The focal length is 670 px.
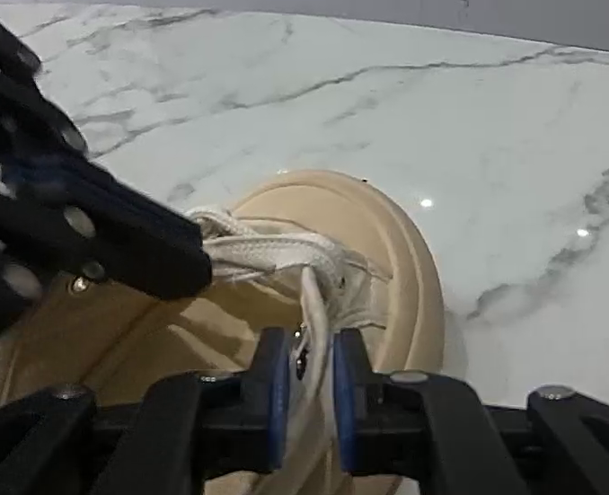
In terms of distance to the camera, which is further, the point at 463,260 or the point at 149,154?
the point at 149,154

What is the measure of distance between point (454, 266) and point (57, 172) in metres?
0.21

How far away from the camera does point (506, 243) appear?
0.33m

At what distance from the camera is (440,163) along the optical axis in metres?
0.39

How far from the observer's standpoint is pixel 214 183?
39.3 centimetres

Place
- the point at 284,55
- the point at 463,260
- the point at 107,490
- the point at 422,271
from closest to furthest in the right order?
1. the point at 107,490
2. the point at 422,271
3. the point at 463,260
4. the point at 284,55

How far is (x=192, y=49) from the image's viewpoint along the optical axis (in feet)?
1.84

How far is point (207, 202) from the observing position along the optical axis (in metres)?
0.38

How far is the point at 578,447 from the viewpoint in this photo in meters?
0.08

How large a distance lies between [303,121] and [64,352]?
294 millimetres

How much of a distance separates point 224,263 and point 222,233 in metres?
0.02

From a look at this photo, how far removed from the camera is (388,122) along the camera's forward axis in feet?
1.41

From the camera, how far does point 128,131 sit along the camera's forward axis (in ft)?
1.49

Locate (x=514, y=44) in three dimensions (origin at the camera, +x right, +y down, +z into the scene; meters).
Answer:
(0.171, -0.163, 0.512)

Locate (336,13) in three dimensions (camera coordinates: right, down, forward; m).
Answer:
(0.079, -0.578, 1.602)

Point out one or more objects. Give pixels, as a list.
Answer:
- shoe (378,253)

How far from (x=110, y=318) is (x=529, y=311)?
0.19m

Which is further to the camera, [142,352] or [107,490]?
[142,352]
